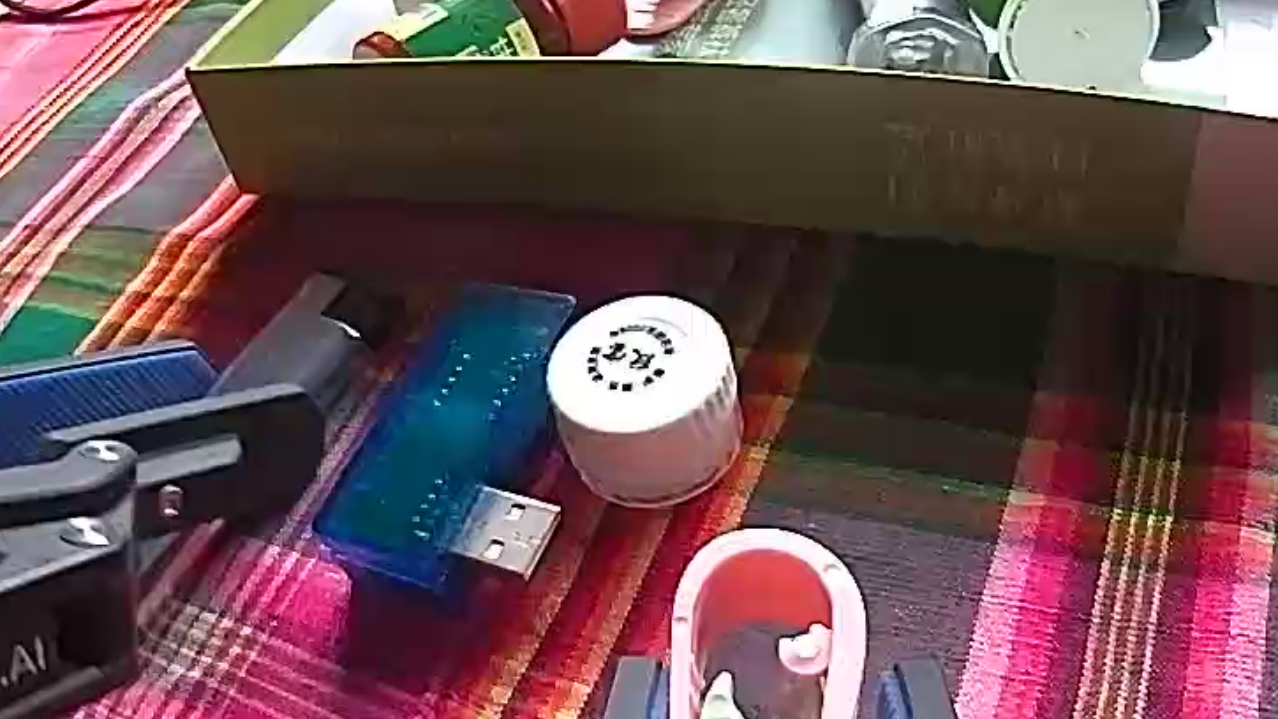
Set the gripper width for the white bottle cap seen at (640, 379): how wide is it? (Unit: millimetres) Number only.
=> 25
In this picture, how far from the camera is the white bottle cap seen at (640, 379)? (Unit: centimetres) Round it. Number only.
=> 15
